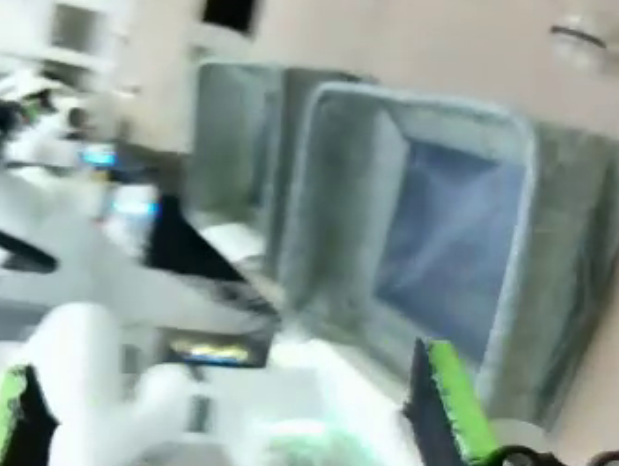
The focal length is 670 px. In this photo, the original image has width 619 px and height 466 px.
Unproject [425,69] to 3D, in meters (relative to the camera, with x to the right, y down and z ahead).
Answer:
(0.114, -0.154, 0.628)

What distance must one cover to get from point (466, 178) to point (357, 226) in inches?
5.01

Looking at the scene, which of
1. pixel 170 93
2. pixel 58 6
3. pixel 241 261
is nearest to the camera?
pixel 241 261

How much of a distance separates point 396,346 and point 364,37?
0.35 metres

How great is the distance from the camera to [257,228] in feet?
2.85

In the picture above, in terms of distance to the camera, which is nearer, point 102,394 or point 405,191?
point 405,191

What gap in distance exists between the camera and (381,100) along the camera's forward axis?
58.1 centimetres

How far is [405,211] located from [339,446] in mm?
434

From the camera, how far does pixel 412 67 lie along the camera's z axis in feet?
2.12

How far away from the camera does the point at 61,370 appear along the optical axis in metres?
0.80

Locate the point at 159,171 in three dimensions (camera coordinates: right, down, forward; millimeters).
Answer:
(-452, -188, 2003)

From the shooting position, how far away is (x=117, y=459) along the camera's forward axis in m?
0.81

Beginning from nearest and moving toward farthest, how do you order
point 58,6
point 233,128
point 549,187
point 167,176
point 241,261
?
point 549,187 < point 241,261 < point 233,128 < point 167,176 < point 58,6

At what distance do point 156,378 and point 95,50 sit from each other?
536.2cm

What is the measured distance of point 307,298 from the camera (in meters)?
0.63

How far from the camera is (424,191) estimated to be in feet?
1.94

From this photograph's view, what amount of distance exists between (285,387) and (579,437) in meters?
0.60

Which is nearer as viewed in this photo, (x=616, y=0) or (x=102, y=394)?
(x=616, y=0)

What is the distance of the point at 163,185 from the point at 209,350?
0.92 m

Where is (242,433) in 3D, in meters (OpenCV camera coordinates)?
(-0.089, 0.285, 0.927)

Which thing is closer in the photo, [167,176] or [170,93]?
[170,93]

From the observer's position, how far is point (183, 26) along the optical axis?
179.9 centimetres

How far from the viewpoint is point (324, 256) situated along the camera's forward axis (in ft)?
2.07
